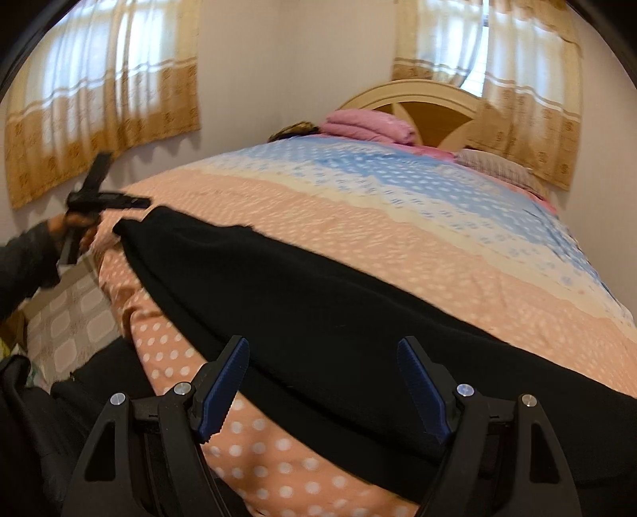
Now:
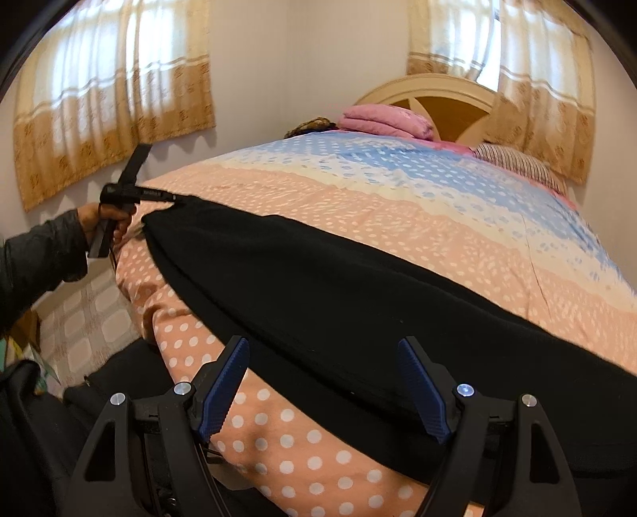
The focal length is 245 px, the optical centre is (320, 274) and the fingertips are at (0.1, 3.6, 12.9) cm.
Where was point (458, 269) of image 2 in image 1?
[411, 276]
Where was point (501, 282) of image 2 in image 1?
[455, 288]
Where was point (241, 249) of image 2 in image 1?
[208, 255]
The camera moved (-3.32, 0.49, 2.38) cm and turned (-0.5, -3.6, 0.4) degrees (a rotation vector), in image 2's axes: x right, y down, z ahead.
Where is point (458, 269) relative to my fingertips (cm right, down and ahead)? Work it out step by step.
Match in image 1: (411, 276)
Lens distortion: too large to triangulate
Estimated depth ~ 25.9 cm
Right of the camera ~ 16.5 cm
Down from the camera ~ -0.5 cm
From the fingertips = (right, down, depth) - fingertips = (16.5, -0.5, 25.9) - (0.1, 3.6, 12.9) = (16.4, -4.1, 13.0) cm
Would closing now pinch that exact spot? no
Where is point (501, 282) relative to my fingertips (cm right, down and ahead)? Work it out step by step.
Match in image 1: (455, 288)
Lens distortion: too large to triangulate
Estimated depth ~ 24.0 cm
Right of the camera ~ 22.1 cm
Down from the camera ~ 1.0 cm
From the fingertips = (right, down, depth) - fingertips = (22.1, 1.0, 24.0) - (0.1, 3.6, 12.9) = (22.0, -2.6, 11.1) cm
Would closing now pinch that exact spot? no
